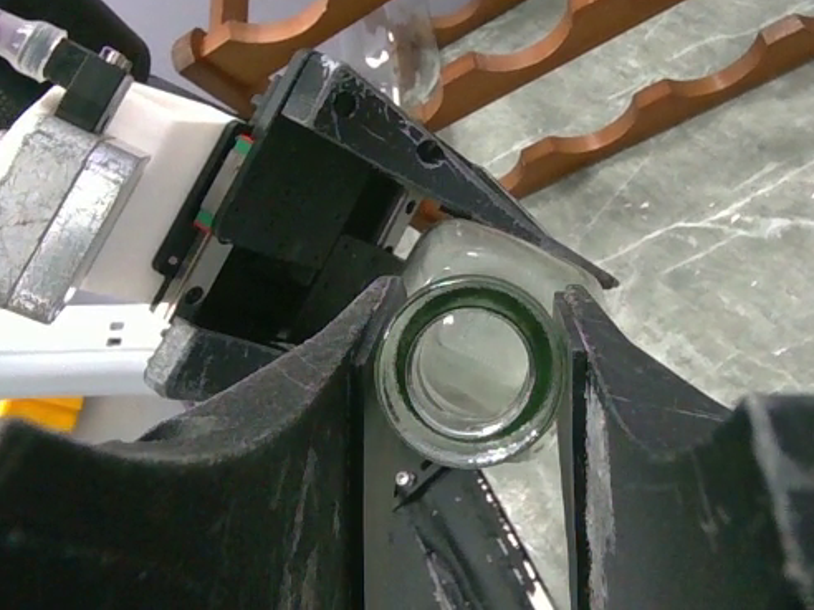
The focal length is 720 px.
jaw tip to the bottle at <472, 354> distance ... 2.9 cm.
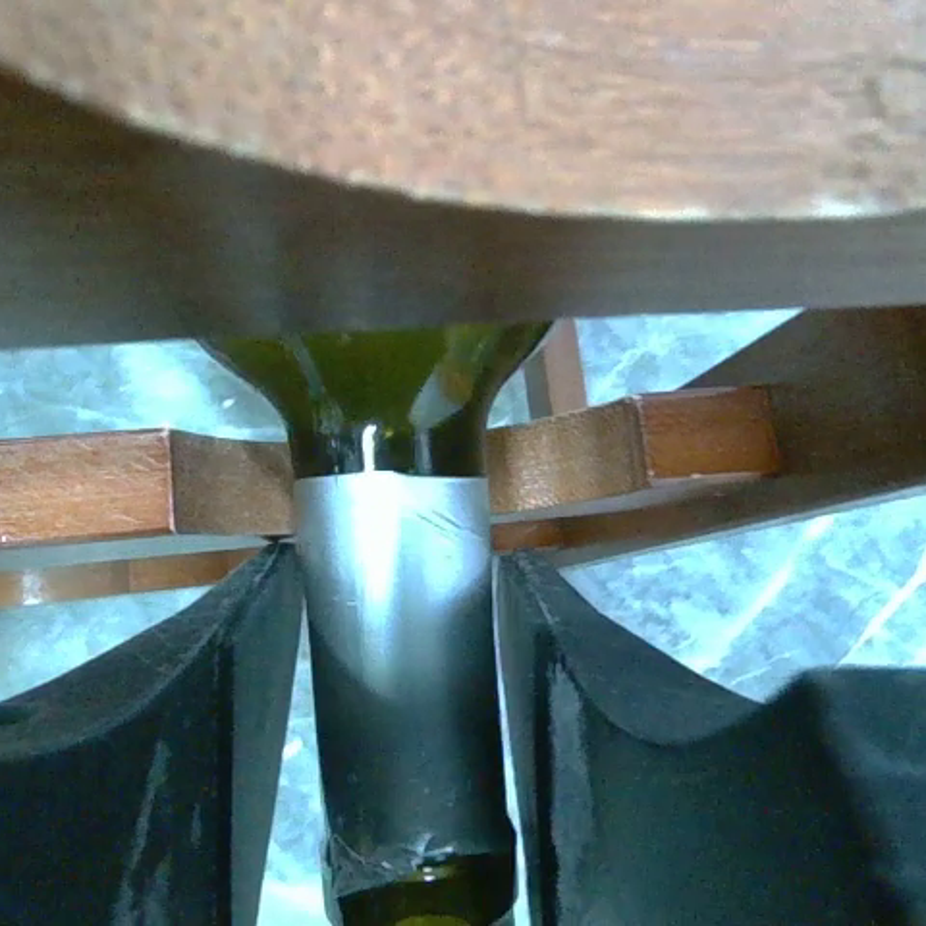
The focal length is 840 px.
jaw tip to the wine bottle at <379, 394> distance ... 4.0 cm.
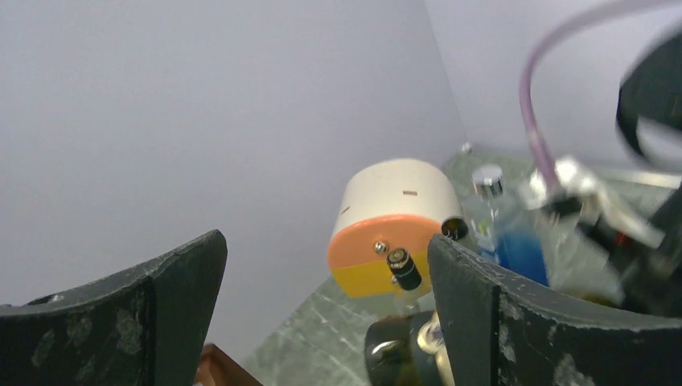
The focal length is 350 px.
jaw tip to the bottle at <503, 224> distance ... 31.0 cm.
